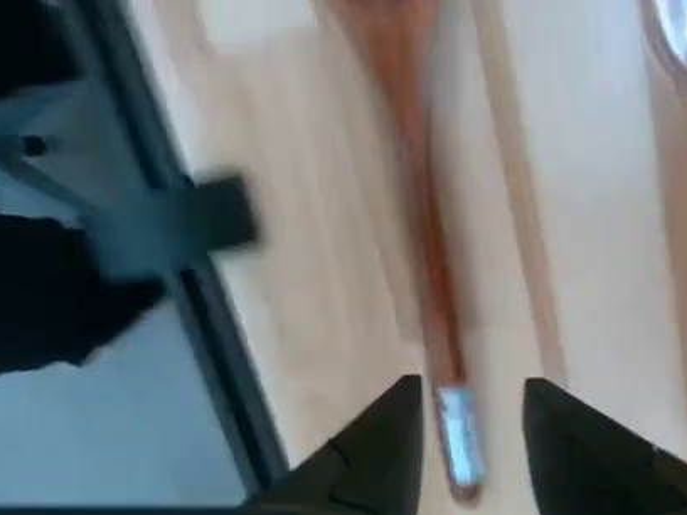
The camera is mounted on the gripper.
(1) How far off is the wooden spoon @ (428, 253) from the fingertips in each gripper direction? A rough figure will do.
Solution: Left by 1 cm, up by 1 cm and forward by 7 cm
